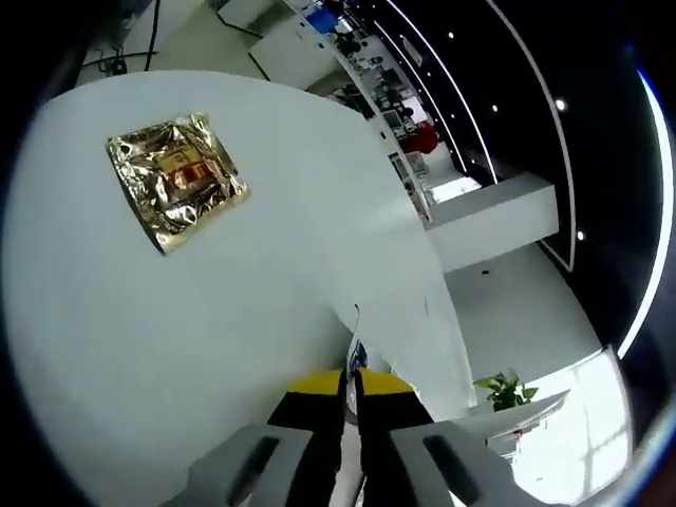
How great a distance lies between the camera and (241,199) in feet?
0.371

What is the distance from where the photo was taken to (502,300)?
8.388 ft

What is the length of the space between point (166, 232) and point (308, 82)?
2583 mm

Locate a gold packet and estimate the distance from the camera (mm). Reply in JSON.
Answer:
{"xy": [174, 180], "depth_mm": 75}

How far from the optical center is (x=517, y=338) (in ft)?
6.769

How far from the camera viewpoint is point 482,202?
90.96 inches

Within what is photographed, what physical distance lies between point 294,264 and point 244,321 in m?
0.054

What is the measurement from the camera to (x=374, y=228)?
0.303 metres

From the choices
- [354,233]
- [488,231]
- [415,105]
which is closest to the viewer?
[354,233]

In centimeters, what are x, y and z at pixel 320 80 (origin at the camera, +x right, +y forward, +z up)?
(-31.4, 183.5, 209.0)

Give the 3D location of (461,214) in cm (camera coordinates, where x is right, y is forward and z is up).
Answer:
(134.9, 238.9, 63.2)

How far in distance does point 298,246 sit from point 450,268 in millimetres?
2956

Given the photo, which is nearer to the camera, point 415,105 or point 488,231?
point 488,231

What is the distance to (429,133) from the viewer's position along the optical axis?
3.235 m

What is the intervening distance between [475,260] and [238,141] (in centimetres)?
301.7

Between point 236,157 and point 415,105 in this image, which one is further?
point 415,105

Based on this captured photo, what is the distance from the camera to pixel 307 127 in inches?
8.96

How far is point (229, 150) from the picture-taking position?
11.2 centimetres
